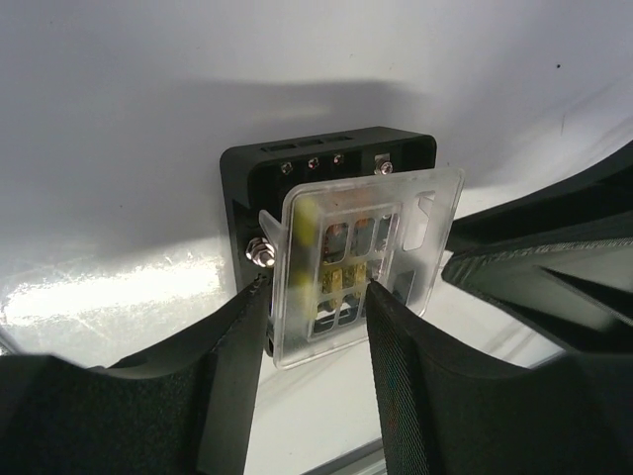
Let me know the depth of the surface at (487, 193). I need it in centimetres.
25.2 centimetres

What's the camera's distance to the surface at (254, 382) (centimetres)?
12.3 centimetres

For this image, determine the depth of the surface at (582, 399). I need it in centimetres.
3.3 centimetres

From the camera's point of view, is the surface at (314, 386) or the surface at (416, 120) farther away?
the surface at (314, 386)

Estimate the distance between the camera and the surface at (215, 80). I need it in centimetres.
14.4 centimetres

